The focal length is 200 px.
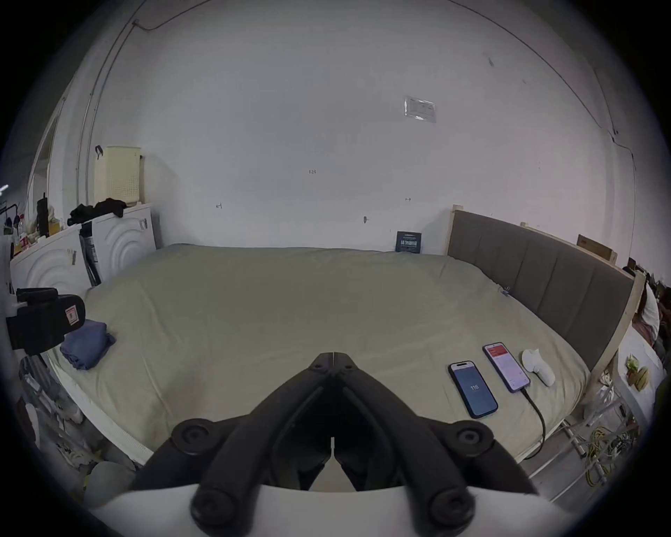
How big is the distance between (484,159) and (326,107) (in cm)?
115.9

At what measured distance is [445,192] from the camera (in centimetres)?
113.8

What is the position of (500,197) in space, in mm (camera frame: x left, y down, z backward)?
(-1280, -553, -1126)

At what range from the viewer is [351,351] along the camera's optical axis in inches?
16.89

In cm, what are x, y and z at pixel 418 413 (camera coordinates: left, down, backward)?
(-15.0, 26.1, -27.9)

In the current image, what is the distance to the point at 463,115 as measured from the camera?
3.025 feet

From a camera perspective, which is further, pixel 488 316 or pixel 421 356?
pixel 488 316

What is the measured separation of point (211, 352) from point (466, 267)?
1.091 meters

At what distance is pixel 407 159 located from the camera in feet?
3.509

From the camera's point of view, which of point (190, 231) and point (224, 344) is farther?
point (190, 231)

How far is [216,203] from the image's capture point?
3.750 feet

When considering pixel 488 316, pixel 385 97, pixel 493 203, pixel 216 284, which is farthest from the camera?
pixel 493 203

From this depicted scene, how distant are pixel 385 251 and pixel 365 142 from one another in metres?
0.705

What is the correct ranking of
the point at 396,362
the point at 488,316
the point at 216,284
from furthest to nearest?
the point at 216,284, the point at 488,316, the point at 396,362

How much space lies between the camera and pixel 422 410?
0.930ft

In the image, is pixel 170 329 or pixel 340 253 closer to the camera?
pixel 170 329

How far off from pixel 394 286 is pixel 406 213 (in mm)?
668

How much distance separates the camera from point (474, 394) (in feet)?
0.947

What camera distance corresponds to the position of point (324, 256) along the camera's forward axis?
40.59 inches

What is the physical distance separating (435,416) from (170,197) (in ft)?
6.067

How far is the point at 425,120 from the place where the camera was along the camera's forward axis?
0.963m

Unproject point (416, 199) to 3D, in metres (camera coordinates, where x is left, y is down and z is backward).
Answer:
(-0.521, -0.447, -1.161)

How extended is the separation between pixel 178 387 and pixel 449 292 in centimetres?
86.0
